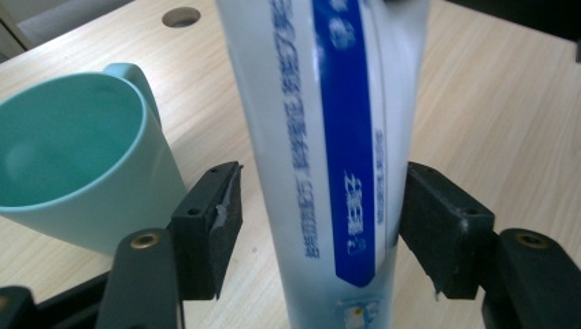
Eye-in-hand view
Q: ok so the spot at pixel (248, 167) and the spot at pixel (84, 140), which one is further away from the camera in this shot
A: The spot at pixel (248, 167)
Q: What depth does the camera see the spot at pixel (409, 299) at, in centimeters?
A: 19.7 cm
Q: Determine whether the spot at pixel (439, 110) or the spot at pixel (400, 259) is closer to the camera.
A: The spot at pixel (400, 259)
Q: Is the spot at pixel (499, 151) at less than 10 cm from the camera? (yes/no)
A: No
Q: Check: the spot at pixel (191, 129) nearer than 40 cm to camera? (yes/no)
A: Yes
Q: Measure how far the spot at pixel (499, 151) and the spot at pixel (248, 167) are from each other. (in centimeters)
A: 22.5 cm
